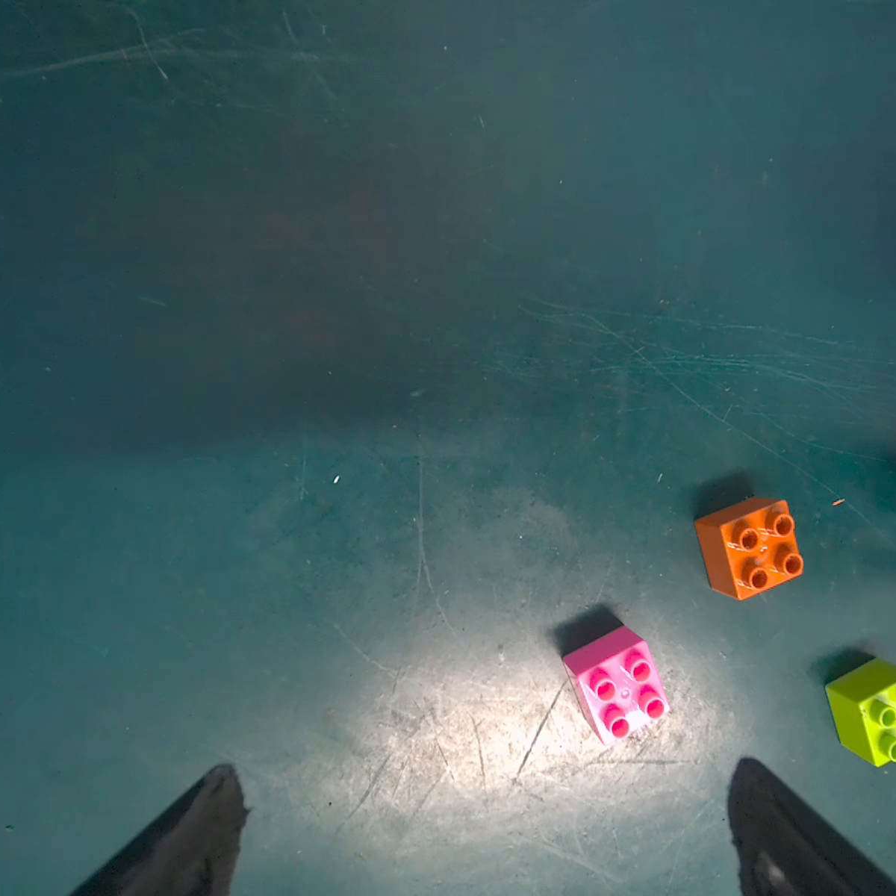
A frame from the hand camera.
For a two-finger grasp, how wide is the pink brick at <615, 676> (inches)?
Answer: Maybe 1.3 inches.
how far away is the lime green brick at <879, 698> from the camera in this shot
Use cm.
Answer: I'd say 22.3 centimetres.
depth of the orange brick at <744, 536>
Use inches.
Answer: Maybe 7.9 inches.
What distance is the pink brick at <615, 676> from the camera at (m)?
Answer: It's 0.198 metres away.
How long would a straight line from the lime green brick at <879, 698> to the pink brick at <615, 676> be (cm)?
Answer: The distance is about 12.8 centimetres.
